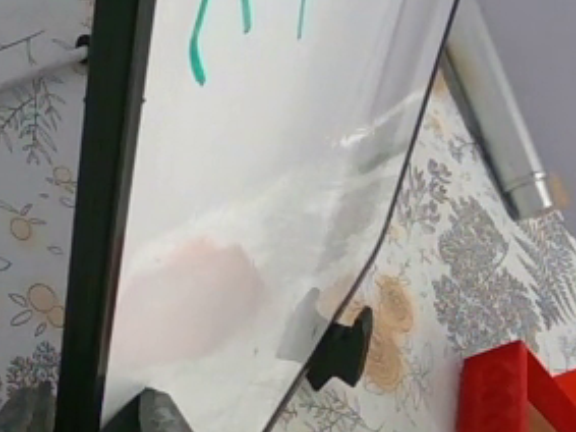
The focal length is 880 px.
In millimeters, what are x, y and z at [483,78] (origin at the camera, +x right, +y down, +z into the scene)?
(131, -94, 663)

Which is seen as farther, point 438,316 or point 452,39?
point 452,39

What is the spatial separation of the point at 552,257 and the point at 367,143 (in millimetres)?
445

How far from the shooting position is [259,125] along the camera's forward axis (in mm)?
157

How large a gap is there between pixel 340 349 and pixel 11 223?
152 mm

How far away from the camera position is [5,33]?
0.308 meters

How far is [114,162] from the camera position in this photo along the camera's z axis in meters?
0.102

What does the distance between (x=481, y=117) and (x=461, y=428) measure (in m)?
0.282

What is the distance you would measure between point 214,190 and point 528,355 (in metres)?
0.356

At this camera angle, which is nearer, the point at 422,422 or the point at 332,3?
the point at 332,3

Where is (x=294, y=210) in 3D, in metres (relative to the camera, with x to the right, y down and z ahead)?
(0.001, -0.001, 0.206)

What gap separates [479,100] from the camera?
2.175 ft

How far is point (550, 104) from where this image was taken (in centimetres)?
75.9

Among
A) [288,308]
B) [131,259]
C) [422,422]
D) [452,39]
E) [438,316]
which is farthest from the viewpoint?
[452,39]

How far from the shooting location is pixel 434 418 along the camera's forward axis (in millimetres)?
435

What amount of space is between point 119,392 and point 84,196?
0.116 feet

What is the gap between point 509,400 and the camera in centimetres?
44.2

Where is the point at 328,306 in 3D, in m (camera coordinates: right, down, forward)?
(0.013, 0.032, 0.316)

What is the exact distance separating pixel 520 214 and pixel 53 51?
0.415m

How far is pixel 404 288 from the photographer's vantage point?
1.542ft

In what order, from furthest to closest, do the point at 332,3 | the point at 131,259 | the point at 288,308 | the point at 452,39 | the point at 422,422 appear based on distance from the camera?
the point at 452,39
the point at 422,422
the point at 288,308
the point at 332,3
the point at 131,259

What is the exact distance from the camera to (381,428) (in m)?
0.392
